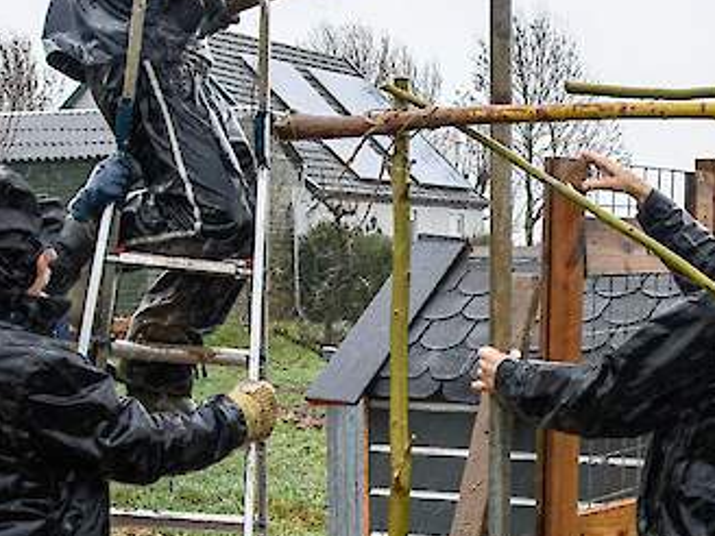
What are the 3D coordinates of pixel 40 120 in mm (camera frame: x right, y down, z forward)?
(-5475, -2528, 28464)

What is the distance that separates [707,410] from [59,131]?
24.7m

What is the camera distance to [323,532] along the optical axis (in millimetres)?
10868

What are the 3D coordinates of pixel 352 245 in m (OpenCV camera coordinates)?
(-0.06, -0.32, 22.38)

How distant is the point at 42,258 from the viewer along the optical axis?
372 cm

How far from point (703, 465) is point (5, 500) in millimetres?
1709

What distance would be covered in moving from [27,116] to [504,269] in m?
25.1

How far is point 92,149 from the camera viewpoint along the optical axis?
26.6 meters

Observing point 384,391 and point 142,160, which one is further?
point 384,391

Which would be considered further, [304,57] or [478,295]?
[304,57]

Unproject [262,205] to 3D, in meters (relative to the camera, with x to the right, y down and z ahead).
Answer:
(-0.25, -0.16, 4.21)

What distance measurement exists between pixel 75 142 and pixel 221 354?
76.5ft

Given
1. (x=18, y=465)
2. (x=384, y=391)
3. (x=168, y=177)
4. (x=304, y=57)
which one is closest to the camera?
(x=18, y=465)

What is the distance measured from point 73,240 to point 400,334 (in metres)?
1.17

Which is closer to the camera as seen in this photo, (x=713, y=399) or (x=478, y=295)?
(x=713, y=399)

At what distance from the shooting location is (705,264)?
4.13 m

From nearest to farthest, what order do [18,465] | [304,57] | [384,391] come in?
1. [18,465]
2. [384,391]
3. [304,57]

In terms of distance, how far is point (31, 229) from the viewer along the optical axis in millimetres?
3697

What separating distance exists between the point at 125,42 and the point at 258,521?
1.36 meters

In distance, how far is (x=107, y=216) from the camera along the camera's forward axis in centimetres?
430

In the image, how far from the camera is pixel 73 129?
2778 centimetres

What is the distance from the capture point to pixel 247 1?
446 cm

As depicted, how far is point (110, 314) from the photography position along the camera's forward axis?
443cm
